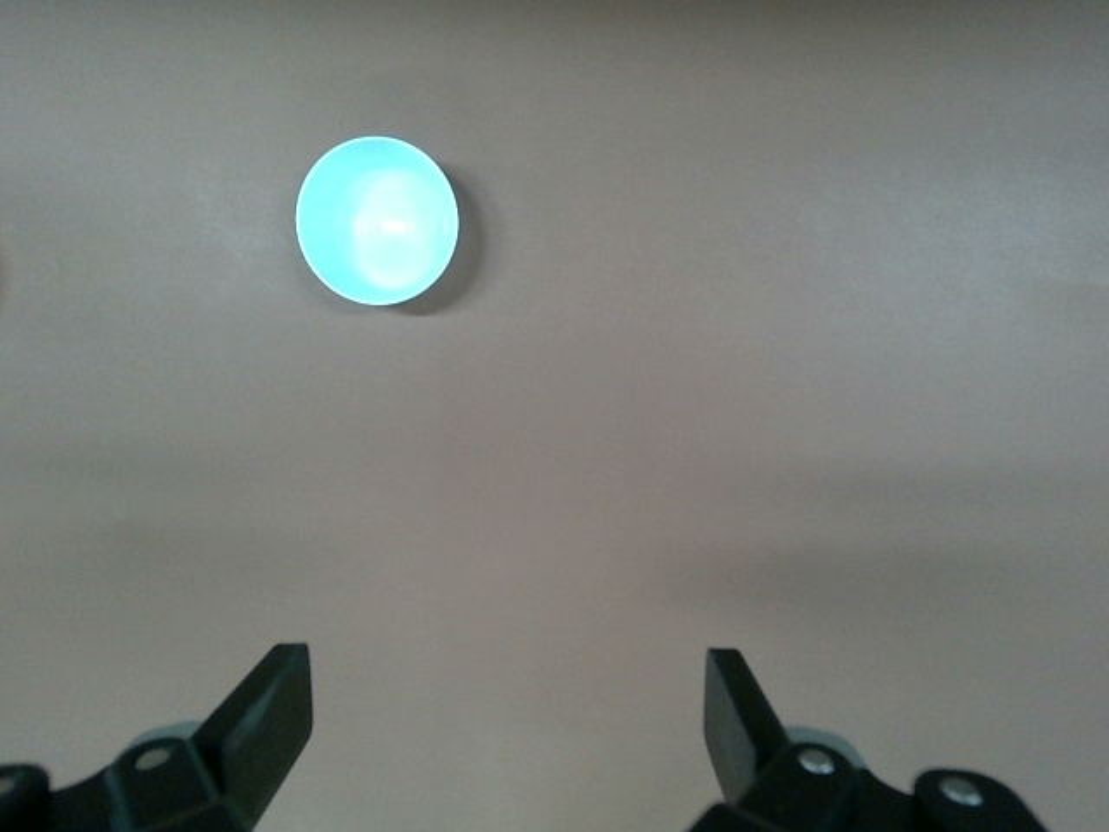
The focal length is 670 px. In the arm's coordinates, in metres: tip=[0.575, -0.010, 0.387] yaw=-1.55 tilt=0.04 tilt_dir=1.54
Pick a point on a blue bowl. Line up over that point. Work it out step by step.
Blue bowl: pixel (375, 203)
Going straight down, the gripper lands at: (560, 438)
Gap right in the picture ~ -0.142 m
Gap up in the picture ~ 0.186 m
Picture right, in the arm's axes = (cos(yaw), sin(yaw)) = (cos(-1.55), sin(-1.55)) = (0.021, -1.000)
Picture up, in the arm's axes = (-sin(yaw), cos(yaw)) = (1.000, 0.021)
Move = gap right * picture right + gap up * picture up = -0.142 * (0.021, -1.000) + 0.186 * (1.000, 0.021) = (0.183, 0.146) m
Target = tip + move = (0.575, -0.010) + (0.183, 0.146) = (0.758, 0.136) m
Length of the move = sqrt(0.183**2 + 0.146**2) = 0.234 m
Lined up already (within 0.02 m)? 0.234 >= 0.02, so no
